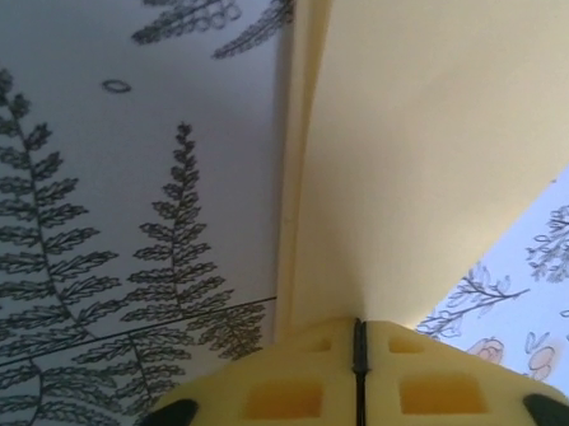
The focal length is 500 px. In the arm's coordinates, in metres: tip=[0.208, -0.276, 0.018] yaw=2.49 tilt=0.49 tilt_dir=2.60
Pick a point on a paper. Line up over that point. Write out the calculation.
Paper: pixel (463, 88)
Going straight down, the gripper lands at: (346, 325)
Gap right in the picture ≈ 0.025 m
Gap up in the picture ≈ 0.045 m
Picture right, in the arm's axes = (cos(yaw), sin(yaw)) = (cos(2.49), sin(2.49)) = (-0.795, 0.606)
Picture up, in the arm's axes = (-sin(yaw), cos(yaw)) = (-0.606, -0.795)
Move = gap right × picture right + gap up × picture up = 0.025 × (-0.795, 0.606) + 0.045 × (-0.606, -0.795) = (-0.047, -0.021) m
Goal = tip + move = (0.208, -0.276) + (-0.047, -0.021) = (0.161, -0.297) m
Length of the move = √((-0.047)² + (-0.021)²) = 0.051 m
Lined up before moving (within 0.02 m)? 0.051 ≥ 0.02, so no
